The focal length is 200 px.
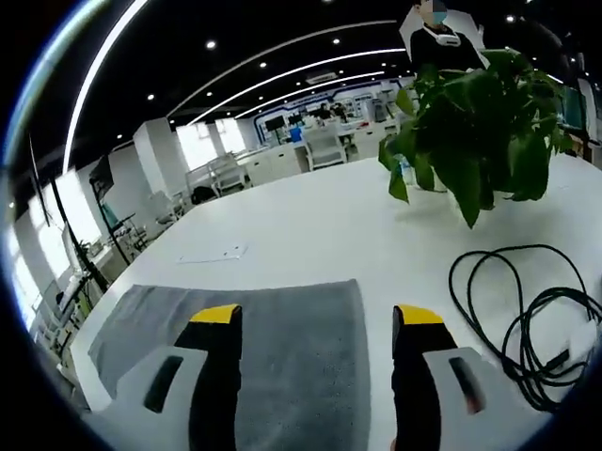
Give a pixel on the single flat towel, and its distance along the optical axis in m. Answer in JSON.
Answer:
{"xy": [293, 319], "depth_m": 0.245}

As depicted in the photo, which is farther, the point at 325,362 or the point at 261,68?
the point at 261,68

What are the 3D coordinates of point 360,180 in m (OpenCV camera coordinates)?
(0.160, -0.128, 0.630)

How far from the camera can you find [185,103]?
3.749m

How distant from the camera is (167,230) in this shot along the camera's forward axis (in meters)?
0.880

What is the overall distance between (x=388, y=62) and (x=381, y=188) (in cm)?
648.0

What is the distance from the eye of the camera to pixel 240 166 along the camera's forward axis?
9.102 feet

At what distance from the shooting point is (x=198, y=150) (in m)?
5.019

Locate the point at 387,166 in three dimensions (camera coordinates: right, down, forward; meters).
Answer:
(0.157, -0.111, 0.385)

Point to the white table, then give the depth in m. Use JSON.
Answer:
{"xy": [301, 225], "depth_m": 0.478}

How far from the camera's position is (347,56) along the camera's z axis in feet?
12.092

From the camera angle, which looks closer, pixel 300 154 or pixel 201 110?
pixel 300 154

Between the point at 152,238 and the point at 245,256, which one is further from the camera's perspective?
the point at 152,238

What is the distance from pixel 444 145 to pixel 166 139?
5.243 metres

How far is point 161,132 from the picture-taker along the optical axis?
3375mm

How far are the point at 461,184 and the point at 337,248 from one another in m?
0.236

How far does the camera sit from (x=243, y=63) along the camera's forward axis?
295.0 centimetres

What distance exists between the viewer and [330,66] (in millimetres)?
4511

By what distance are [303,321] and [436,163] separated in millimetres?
285
